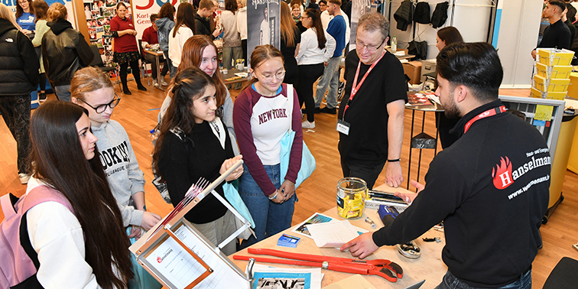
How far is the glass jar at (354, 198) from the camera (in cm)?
187.3
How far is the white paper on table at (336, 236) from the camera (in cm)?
172.5
